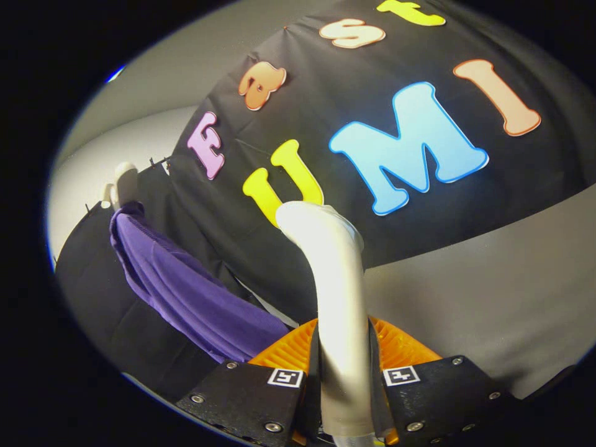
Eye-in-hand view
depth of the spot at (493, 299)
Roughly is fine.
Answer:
Approx. 13 cm.
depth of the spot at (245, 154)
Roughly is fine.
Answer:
Approx. 77 cm.
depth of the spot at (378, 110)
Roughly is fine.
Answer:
Approx. 43 cm.
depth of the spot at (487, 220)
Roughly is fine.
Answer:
Approx. 36 cm.
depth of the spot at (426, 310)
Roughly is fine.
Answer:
Approx. 20 cm.
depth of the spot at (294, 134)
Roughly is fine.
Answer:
Approx. 62 cm.
